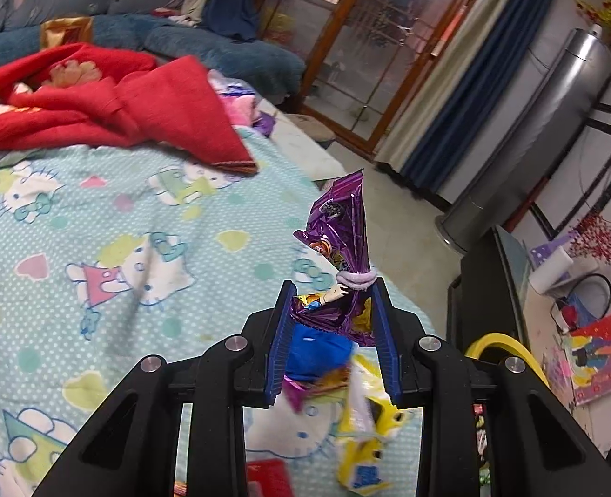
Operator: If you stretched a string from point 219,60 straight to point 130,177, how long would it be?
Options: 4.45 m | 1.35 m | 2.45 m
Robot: 1.35 m
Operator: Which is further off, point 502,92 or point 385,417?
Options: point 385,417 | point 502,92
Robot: point 502,92
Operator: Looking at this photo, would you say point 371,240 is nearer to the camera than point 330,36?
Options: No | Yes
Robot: Yes
